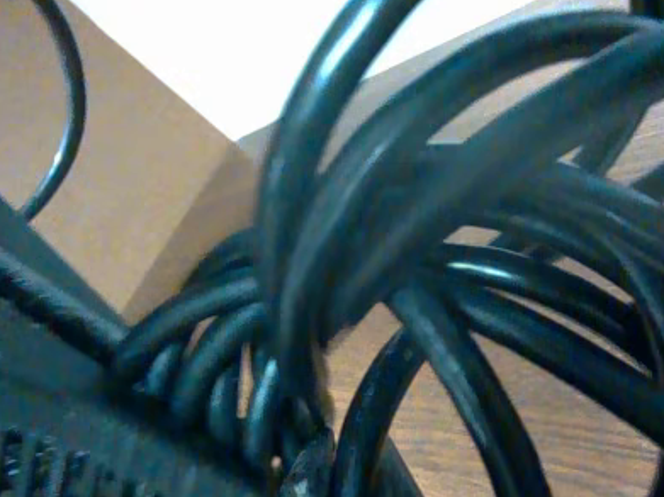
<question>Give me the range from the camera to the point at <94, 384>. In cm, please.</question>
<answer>8.7 cm.</answer>
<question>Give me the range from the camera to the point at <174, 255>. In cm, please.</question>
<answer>81.8 cm.</answer>
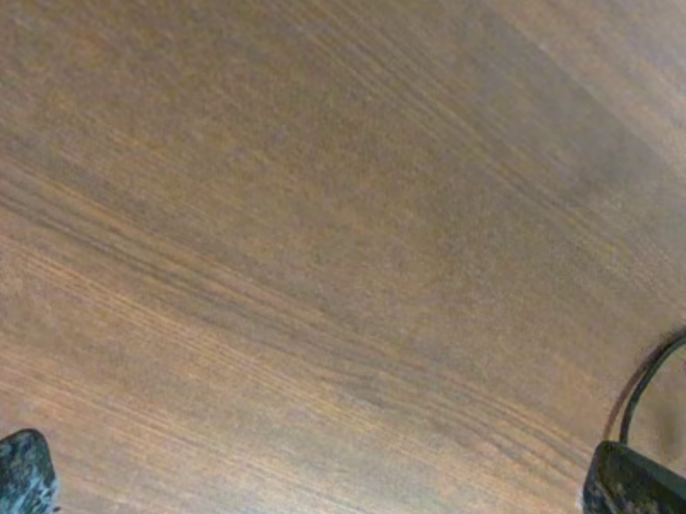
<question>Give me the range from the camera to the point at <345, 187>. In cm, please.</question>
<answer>33.8 cm.</answer>
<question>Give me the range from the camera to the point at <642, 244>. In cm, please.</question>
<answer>44.5 cm.</answer>
